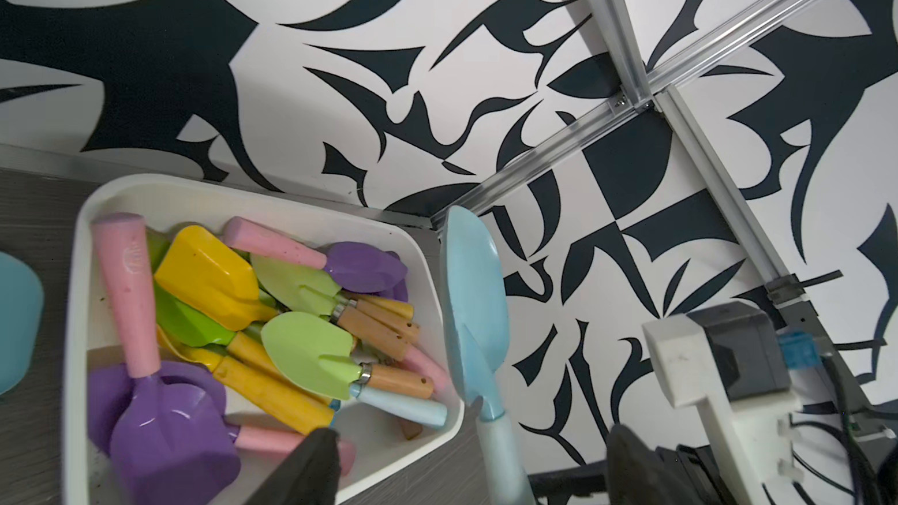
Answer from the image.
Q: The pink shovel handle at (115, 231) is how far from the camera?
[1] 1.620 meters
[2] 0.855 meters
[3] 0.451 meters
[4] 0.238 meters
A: [4] 0.238 meters
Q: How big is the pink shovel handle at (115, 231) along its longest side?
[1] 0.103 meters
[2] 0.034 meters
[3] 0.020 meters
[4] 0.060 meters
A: [1] 0.103 meters
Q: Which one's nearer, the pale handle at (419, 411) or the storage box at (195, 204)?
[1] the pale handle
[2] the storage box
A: [2] the storage box
